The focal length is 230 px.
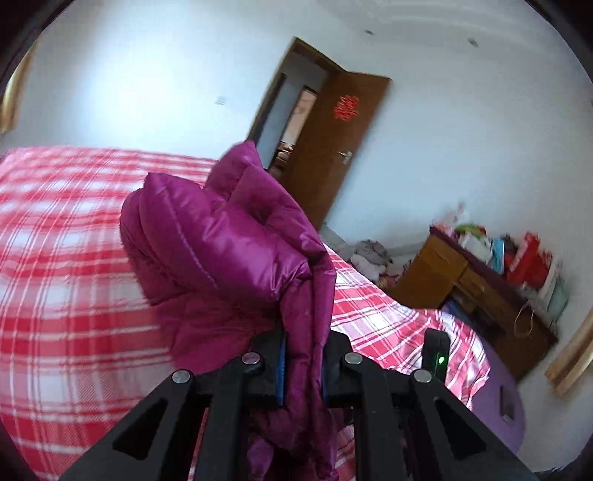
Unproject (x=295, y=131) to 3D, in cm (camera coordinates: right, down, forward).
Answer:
(-6.2, -239.3, 401.7)

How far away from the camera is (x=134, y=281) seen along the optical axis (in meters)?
0.324

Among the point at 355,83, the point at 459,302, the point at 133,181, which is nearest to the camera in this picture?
the point at 133,181

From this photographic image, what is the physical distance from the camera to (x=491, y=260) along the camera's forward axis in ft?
3.512

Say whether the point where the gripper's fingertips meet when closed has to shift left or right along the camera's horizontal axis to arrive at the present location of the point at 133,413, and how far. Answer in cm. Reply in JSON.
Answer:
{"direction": "left", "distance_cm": 5.2}

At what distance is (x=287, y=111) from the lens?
3.672 m

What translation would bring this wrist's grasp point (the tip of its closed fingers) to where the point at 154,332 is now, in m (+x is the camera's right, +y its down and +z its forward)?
(-0.208, 0.078, 0.137)

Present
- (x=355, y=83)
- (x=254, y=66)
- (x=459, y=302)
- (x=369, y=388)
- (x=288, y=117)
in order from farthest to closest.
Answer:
(x=288, y=117)
(x=355, y=83)
(x=254, y=66)
(x=459, y=302)
(x=369, y=388)

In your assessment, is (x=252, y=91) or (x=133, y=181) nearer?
(x=133, y=181)

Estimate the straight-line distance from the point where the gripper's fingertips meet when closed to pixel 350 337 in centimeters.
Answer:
34.5

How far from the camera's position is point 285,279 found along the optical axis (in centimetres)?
10.9

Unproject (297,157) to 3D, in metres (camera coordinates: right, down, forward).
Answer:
(-0.016, -1.197, 2.650)

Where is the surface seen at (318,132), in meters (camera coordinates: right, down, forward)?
(0.224, -1.437, 2.415)

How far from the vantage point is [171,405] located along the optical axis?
0.168ft

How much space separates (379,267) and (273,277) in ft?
5.897

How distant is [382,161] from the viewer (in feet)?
6.473

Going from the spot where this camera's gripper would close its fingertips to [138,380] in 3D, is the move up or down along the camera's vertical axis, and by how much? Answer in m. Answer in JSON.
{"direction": "down", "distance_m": 0.121}

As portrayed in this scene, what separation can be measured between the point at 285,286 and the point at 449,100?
7.642 ft

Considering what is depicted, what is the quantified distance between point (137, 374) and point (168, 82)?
2.205 metres

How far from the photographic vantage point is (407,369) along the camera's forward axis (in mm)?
397

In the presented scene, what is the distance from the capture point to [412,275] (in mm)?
1294

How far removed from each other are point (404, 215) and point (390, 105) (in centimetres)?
116.7

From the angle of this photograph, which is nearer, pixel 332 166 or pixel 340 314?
pixel 340 314

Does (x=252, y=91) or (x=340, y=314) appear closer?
(x=340, y=314)

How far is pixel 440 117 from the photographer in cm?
147.8

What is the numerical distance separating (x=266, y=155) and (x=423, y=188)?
3.082 metres

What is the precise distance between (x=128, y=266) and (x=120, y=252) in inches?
2.01
